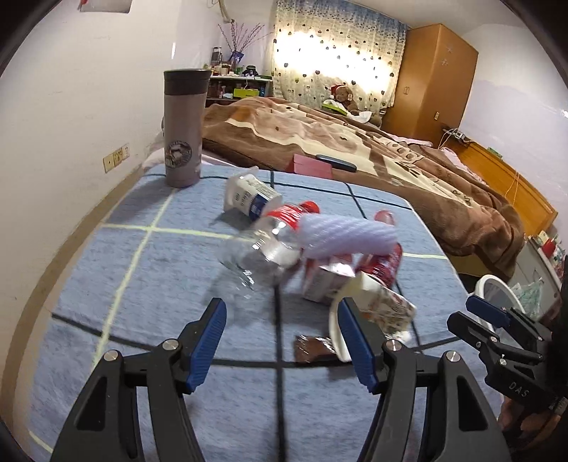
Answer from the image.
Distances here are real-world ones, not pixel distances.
- Can you estimate how far the point at (136, 108) is from the point at (438, 123)?
- Approximately 2467 millimeters
- Depth of the point at (439, 397) from the viewer?
- Approximately 47 millimeters
- What's the distance to the point at (438, 123) from the camera position?
- Approximately 1440 millimeters
- What depth does the camera see the point at (251, 175) at?
- Approximately 290 millimeters
- What's the 3D distance the point at (294, 406) to the point at (251, 175)?
- Approximately 276 millimeters
- hey which is further back, the point at (132, 324) or the point at (136, 108)
- The point at (136, 108)
- The point at (271, 67) — depth?
- Approximately 1764 millimeters
